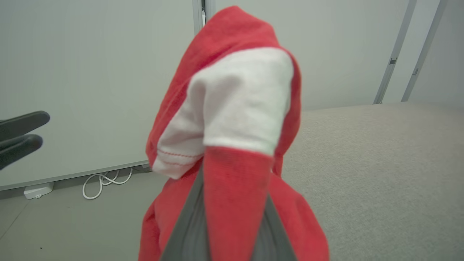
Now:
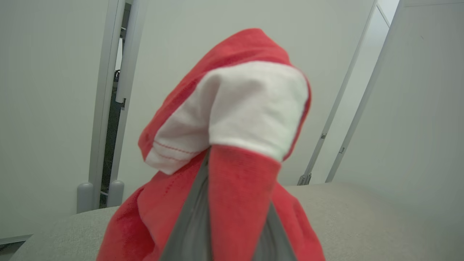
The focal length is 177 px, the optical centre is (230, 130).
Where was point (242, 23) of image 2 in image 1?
out of view
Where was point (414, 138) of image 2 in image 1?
out of view
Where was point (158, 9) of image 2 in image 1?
out of view
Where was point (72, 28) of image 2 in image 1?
[177, 17]
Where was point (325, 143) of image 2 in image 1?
[396, 67]
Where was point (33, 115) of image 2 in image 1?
[168, 78]
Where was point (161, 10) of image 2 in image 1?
out of view
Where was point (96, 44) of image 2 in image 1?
[191, 23]
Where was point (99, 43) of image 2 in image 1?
[193, 22]
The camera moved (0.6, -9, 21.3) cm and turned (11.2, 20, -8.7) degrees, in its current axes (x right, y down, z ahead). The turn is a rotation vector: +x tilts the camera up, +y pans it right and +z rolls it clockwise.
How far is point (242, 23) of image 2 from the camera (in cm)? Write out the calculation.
Match in image 1: out of view, so can't triangulate
Depth by eye ≈ 55.1 cm
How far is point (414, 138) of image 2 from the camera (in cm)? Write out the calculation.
Match in image 1: out of view, so can't triangulate
Depth by eye ≈ 68.5 cm
